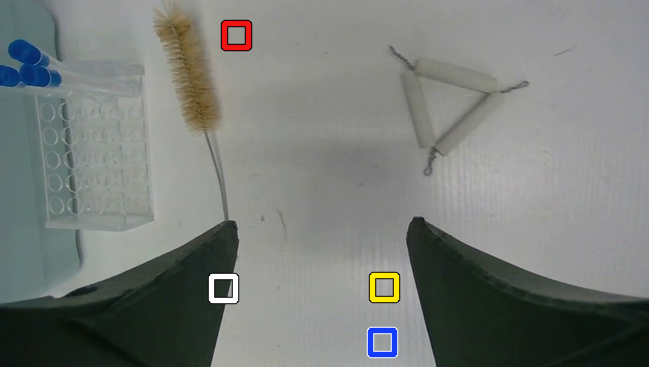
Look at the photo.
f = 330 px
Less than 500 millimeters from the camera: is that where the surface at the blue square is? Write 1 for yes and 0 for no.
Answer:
1
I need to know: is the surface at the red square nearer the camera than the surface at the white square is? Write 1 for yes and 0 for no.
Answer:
0
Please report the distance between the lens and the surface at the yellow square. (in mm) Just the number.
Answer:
258
